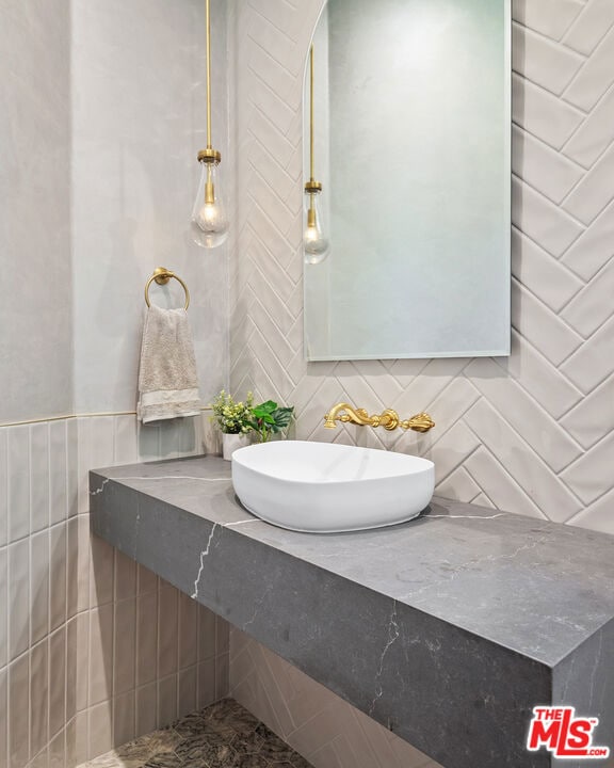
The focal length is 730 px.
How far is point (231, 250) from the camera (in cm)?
257.0
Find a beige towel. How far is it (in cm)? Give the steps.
Location: (166, 367)
Opposite edges: (166, 309), (167, 418)
Size in the image = √((167 − 166)² + (418 − 309)²) = 109 px
True size ≈ 34.2 cm
Depth = focal length × true size / size in the image = 730 × 34.2 / 109 = 229.0 cm
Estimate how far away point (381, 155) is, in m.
2.033
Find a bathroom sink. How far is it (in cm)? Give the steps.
Location: (330, 485)
Opposite edges: (232, 479), (431, 492)
Size in the image = √((431 − 232)² + (492 − 479)²) = 199 px
True size ≈ 44.2 cm
Depth = focal length × true size / size in the image = 730 × 44.2 / 199 = 162.1 cm
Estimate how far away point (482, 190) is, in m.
1.811
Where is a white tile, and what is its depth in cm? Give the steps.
Location: (18, 481)
Opposite edges: (18, 427), (18, 538)
Size in the image = 538 − 427 = 111 px
True size ≈ 30.0 cm
Depth = focal length × true size / size in the image = 730 × 30.0 / 111 = 197.3 cm
